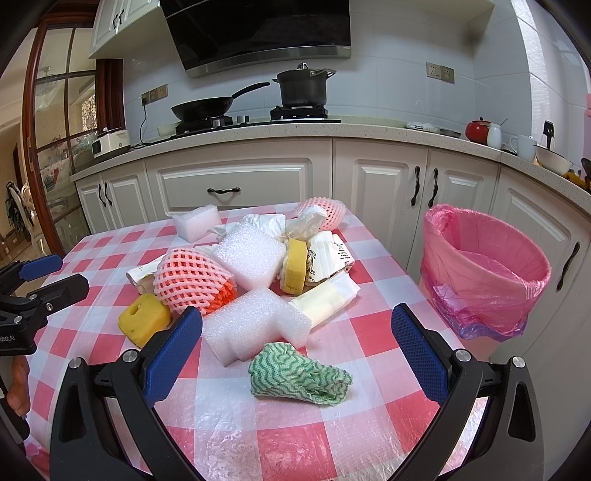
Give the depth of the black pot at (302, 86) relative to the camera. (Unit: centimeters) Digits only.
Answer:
72.0
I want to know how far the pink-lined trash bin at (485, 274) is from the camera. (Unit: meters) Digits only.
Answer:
0.196
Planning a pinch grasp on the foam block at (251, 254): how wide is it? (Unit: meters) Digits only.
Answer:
0.077
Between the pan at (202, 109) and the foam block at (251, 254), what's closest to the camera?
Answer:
foam block
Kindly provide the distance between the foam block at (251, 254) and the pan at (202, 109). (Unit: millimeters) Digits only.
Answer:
887
